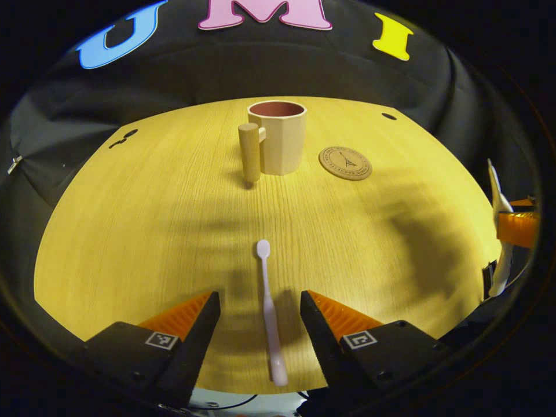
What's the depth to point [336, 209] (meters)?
Around 0.231 meters.
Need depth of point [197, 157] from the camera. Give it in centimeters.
29.8 centimeters.
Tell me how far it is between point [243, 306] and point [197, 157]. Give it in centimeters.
~28.0 centimeters
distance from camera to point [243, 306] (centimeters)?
Looks like 15.6 centimeters.
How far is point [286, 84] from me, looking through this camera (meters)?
Maybe 0.468 meters.
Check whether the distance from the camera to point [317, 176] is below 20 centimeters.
nope
